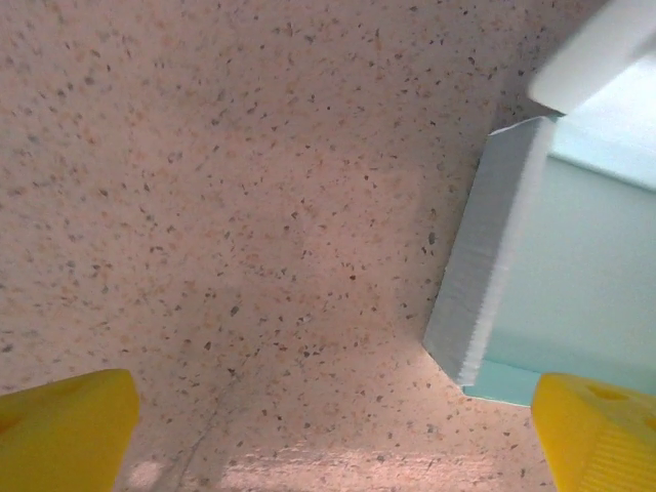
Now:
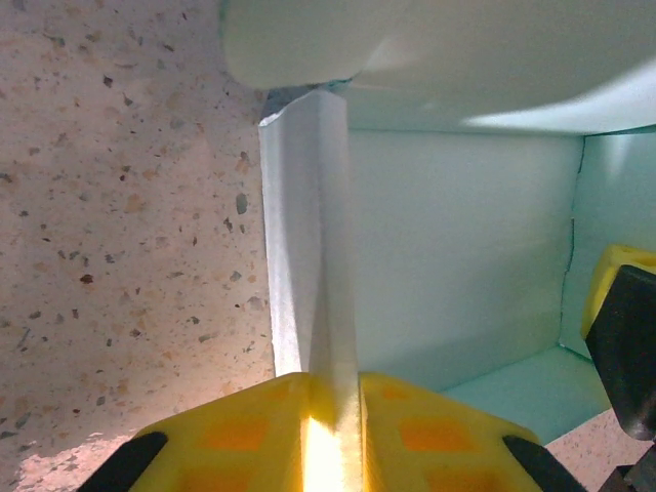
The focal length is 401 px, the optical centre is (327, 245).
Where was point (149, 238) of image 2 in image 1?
[382, 257]
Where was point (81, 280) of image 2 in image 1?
[350, 277]
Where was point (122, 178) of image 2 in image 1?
[371, 225]
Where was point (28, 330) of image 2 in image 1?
[327, 301]
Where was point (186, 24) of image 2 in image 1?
[403, 143]
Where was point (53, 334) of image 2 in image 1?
[337, 305]
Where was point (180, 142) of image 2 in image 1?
[399, 205]
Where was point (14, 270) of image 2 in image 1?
[323, 270]
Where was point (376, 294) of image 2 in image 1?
[522, 300]
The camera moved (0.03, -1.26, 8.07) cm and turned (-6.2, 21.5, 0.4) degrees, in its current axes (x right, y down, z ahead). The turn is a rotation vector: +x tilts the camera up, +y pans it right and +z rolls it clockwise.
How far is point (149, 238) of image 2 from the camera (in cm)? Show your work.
Same point in image 1: (382, 257)
Lens distortion: small
Without the rotation = (382, 257) rotated by (6.2, -21.5, -0.4) degrees = (229, 213)
Shift in x = 229 - 149 = 80 px
Pixels from centre = 229 - 327 = -98 px
Depth = (focal length * move right - pixels from centre * move ahead) / shift = (401 * 0.03 - (-98) * 8.07) / 80 = (12.03 - (-790.86)) / 80 = 802.89 / 80 = 10.0 cm
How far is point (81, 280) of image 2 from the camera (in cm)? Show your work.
Same point in image 1: (350, 277)
Lens distortion: small
Without the rotation = (350, 277) rotated by (6.2, -21.5, -0.4) degrees = (195, 234)
Shift in x = 195 - 81 = 114 px
Pixels from centre = 195 - 327 = -132 px
Depth = (focal length * move right - pixels from centre * move ahead) / shift = (401 * 0.03 - (-132) * 8.07) / 114 = (12.03 - (-1065.24)) / 114 = 1077.27 / 114 = 9.4 cm
